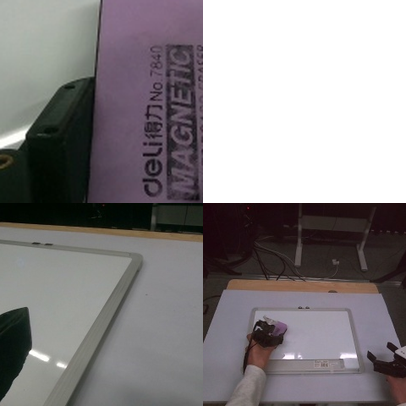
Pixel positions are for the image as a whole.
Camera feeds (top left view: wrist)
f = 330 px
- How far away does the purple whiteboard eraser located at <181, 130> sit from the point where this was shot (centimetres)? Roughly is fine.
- 8 centimetres
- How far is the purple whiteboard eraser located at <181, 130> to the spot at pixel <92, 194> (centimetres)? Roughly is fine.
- 3 centimetres
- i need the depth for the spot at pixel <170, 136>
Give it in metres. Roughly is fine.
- 0.08 metres
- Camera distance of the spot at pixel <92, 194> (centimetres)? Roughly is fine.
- 8 centimetres
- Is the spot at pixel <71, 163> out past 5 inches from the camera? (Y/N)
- N
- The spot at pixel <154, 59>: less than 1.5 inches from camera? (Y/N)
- N
